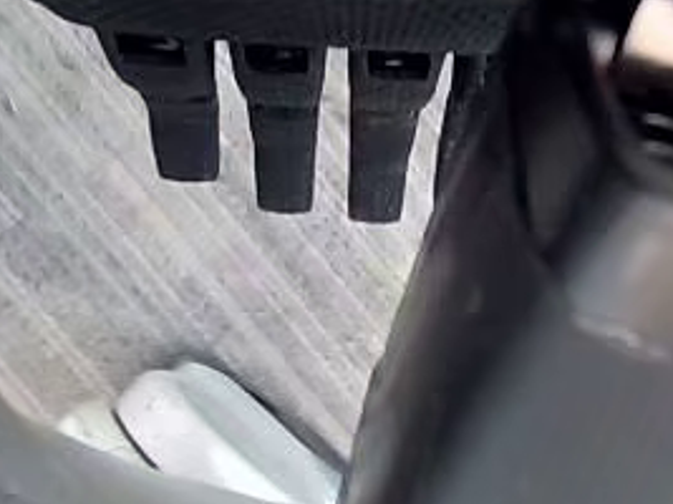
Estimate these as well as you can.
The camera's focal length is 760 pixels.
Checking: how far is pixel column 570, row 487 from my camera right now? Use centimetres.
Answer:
6.2 centimetres.
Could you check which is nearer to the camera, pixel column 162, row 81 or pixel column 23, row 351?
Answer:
Pixel column 162, row 81.
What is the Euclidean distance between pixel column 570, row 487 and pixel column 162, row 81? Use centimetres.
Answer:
8.8 centimetres.
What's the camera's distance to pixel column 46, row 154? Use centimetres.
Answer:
66.1 centimetres.
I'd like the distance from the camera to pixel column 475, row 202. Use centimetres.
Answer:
6.0 centimetres.
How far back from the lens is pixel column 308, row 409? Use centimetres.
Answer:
65.8 centimetres.
